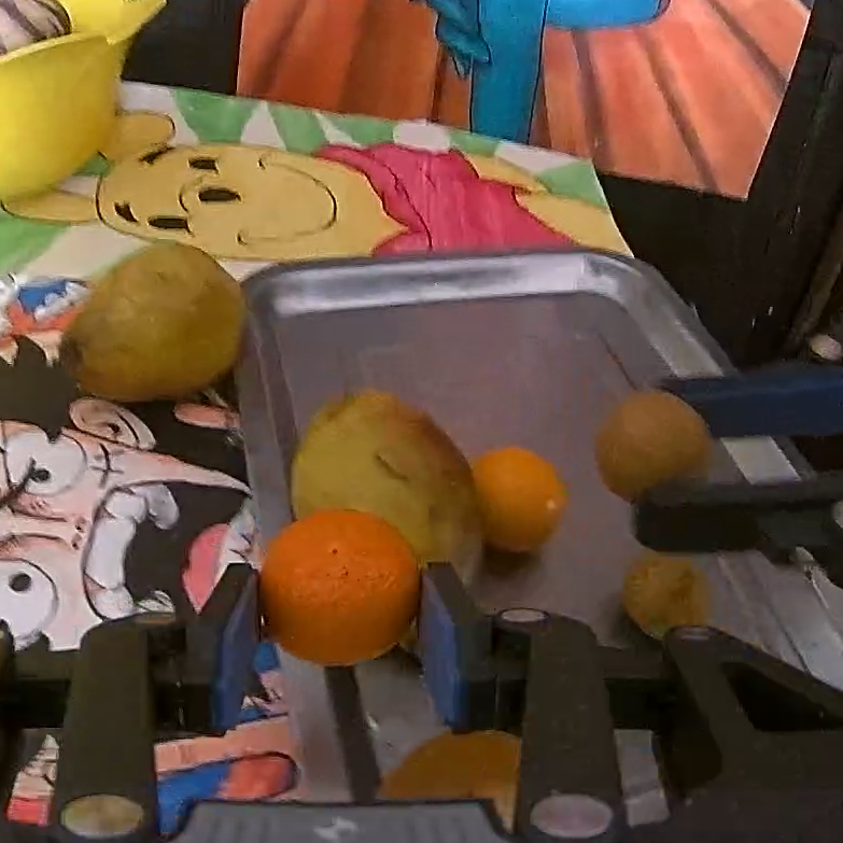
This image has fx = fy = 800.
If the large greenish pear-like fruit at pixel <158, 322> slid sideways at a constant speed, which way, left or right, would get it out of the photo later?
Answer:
right
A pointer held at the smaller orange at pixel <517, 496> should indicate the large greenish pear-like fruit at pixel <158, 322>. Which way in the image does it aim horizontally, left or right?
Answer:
left
